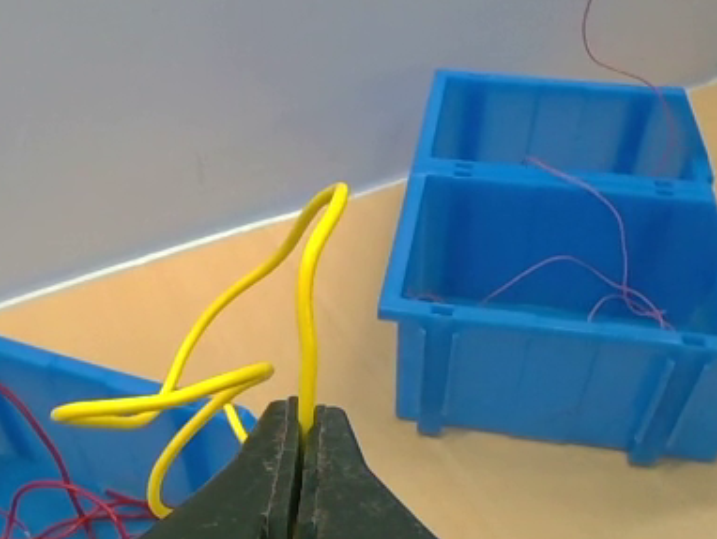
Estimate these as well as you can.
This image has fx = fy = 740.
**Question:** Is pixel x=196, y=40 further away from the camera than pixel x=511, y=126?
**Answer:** no

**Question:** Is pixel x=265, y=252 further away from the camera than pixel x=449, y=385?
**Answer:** yes

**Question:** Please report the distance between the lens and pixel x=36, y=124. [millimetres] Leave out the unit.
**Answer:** 522

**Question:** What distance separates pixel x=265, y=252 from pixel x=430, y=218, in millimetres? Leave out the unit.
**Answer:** 167

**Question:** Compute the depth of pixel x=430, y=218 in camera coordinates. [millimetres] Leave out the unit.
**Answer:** 530

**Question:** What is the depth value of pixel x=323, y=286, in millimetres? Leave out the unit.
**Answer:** 598

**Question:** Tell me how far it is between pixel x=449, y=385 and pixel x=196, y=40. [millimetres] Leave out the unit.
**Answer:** 310

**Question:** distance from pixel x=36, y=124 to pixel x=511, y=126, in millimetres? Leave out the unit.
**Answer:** 380

